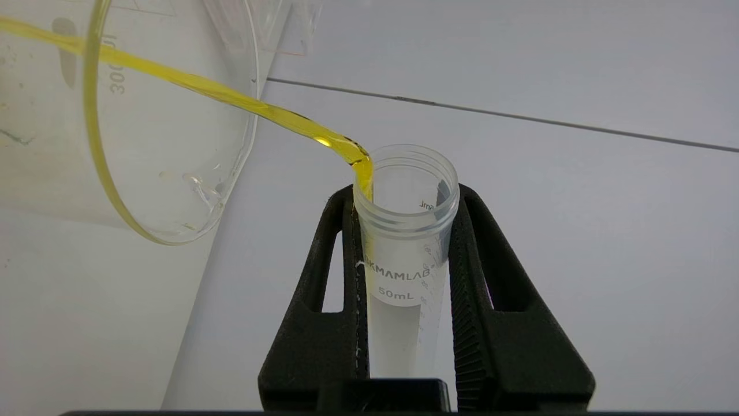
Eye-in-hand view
real distance the spot at pixel <682, 164> to the spot at pixel <691, 233> = 3.0 inches
dist the spot at pixel <137, 243> to the spot at pixel <592, 331> = 15.2 inches
the spot at pixel <682, 164> z-depth = 15.8 inches
the spot at pixel <592, 331> depth estimate = 13.8 inches
the spot at pixel <589, 318> z distance from camera = 13.9 inches
far object the spot at pixel <391, 274> vs the spot at pixel <691, 233> = the spot at pixel <691, 233>
